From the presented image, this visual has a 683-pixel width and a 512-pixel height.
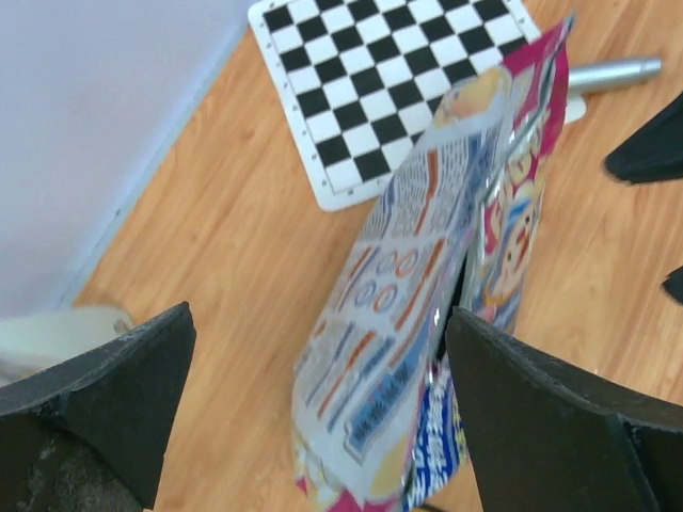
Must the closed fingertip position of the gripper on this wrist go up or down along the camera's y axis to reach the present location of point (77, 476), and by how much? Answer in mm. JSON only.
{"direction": "down", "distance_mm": 19}

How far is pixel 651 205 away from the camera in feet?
1.691

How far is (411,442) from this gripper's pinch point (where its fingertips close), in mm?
88

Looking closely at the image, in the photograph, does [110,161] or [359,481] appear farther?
[110,161]

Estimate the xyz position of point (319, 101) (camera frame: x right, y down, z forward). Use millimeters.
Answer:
(-29, -198, 594)

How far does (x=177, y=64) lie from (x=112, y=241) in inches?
9.42

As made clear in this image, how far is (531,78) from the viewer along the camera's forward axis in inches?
9.92

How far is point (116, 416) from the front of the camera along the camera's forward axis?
0.301ft

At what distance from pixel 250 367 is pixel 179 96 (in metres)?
0.366

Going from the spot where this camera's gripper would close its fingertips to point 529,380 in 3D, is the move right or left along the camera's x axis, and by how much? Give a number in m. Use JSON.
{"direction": "right", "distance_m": 0.045}

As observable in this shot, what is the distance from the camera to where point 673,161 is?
14.1 cm

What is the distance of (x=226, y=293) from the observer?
1.770ft

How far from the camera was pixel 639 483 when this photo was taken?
6.2 centimetres

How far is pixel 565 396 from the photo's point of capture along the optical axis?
0.082m

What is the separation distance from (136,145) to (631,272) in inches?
23.40

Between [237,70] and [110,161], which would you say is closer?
[110,161]

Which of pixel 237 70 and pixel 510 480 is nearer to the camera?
pixel 510 480

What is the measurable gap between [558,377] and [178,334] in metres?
0.099

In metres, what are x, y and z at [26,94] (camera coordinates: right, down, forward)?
(-0.297, -0.153, 0.421)

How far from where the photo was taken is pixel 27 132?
1.435 feet

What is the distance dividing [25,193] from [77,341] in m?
0.168

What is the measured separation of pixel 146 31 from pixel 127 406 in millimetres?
535

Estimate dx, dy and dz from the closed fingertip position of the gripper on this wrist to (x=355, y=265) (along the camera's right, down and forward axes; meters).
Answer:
(0.020, -0.011, 0.276)

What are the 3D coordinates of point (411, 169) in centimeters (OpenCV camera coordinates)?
(5.7, -7.2, 38.5)

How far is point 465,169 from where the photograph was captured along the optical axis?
12.67 inches

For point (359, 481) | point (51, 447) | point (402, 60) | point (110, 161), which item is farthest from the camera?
point (402, 60)

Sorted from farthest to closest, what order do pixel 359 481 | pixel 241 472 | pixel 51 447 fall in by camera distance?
pixel 241 472 → pixel 359 481 → pixel 51 447
